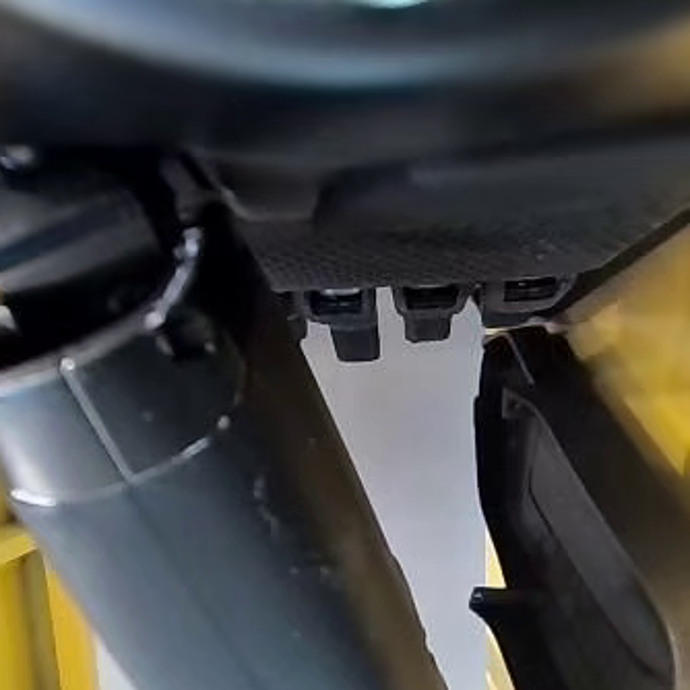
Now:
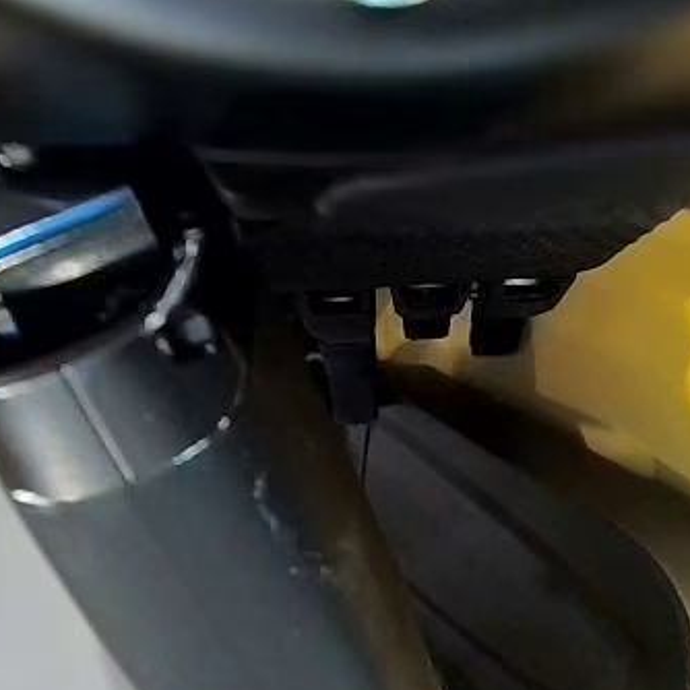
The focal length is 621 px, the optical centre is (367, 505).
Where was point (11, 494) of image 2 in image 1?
on the gripper
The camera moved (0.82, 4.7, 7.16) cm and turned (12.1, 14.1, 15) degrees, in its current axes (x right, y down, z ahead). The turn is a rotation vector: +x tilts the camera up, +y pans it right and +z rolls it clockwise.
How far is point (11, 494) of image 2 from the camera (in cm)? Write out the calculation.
In image 1: it moves with the camera, so can't triangulate
Depth: about 5.5 cm
